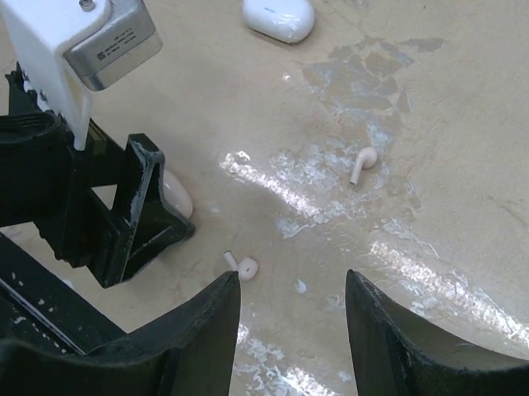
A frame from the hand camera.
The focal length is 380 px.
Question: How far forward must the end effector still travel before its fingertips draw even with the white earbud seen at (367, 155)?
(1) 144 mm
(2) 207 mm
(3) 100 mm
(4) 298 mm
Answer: 1

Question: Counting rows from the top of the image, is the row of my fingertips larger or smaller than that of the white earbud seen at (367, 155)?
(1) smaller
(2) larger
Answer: 2

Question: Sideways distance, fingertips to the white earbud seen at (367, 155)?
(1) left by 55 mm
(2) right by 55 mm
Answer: 2

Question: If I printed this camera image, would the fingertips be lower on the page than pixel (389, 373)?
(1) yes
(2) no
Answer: 2

